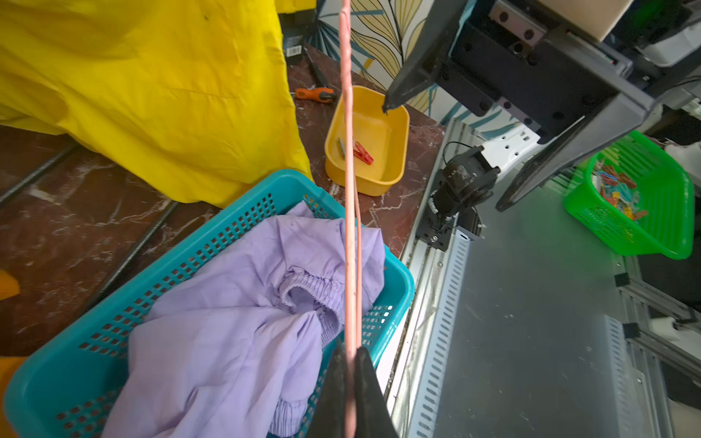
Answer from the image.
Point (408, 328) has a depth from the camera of 17 in.
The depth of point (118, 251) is 14 in.
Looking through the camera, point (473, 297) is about 19 in away.
